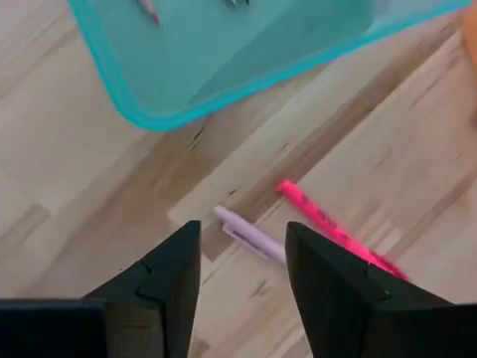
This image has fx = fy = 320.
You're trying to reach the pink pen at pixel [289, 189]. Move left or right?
Right

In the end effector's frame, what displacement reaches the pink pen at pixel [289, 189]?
Right: 3.5 centimeters, down: 2.2 centimeters, forward: 10.0 centimeters

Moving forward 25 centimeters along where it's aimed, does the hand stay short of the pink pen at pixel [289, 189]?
Nope

